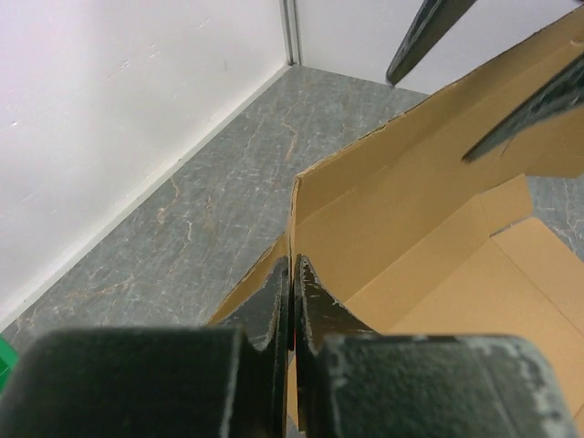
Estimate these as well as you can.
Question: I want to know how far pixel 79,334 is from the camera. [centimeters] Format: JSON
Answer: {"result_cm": 3.4}

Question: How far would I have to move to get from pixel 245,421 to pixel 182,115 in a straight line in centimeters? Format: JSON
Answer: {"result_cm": 68.6}

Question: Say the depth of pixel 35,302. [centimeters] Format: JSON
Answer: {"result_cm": 50.4}

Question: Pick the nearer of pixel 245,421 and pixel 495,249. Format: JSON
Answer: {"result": "pixel 245,421"}

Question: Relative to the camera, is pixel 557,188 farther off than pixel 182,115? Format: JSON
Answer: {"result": false}

